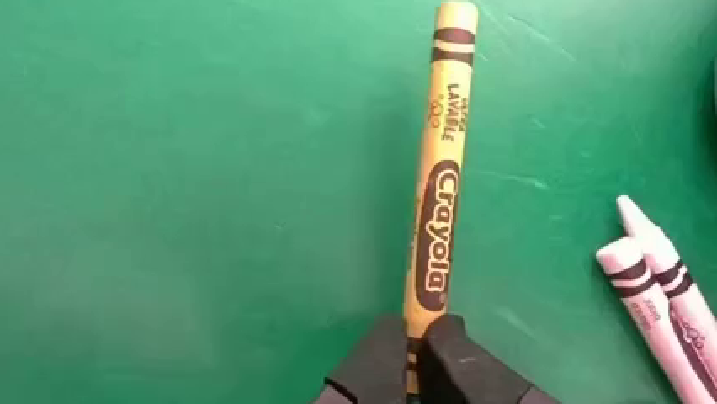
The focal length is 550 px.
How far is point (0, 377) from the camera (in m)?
0.11
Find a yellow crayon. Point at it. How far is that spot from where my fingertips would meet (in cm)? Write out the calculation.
Where the fingertips would meet: at (421, 347), depth ≈ 10.9 cm
Yellow crayon: at (458, 12), depth ≈ 10.3 cm
Ahead = object depth - fingertip depth = 10.3 - 10.9 = -0.6 cm
Right of the fingertips ≈ 0.7 cm
Down from the fingertips ≈ -6.4 cm
Total distance = √(ahead² + right² + down²) = √((-0.6)² + 0.7² + (-6.4)²) = 6.5 cm
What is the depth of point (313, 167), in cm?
12.3
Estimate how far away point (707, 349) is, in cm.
12.6
